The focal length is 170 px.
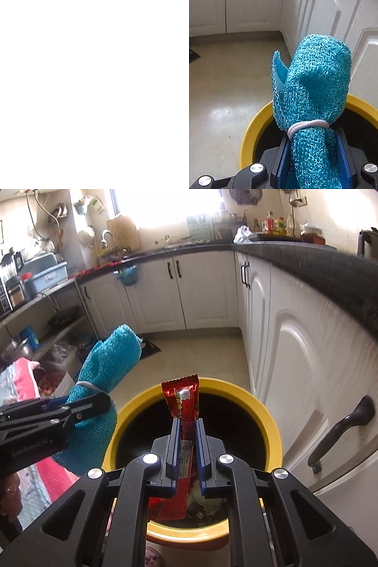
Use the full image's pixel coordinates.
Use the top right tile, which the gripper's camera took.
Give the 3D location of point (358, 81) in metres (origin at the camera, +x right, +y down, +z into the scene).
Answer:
(0.200, -0.035, 0.433)

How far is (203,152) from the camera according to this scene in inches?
28.17

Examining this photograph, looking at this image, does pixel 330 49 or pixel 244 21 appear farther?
pixel 244 21

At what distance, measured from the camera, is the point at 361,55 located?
0.41 metres

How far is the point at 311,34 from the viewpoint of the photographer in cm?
73.8

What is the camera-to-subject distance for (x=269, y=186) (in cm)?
7.1

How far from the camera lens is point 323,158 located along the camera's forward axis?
0.09 meters

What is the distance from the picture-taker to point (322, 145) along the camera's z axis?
0.311 ft

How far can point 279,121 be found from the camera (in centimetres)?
11.5

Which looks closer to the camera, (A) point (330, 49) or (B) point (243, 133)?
(A) point (330, 49)

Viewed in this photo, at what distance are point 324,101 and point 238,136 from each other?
2.481 ft

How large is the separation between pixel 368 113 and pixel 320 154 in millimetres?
245

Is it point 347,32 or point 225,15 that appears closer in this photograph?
point 347,32

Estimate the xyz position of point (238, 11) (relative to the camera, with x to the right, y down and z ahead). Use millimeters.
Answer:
(-339, -584, 1122)

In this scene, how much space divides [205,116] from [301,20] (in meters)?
0.70

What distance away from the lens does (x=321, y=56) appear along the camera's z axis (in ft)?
0.39

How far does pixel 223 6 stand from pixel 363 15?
101.6 centimetres

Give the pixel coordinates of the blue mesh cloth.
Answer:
(316, 96)
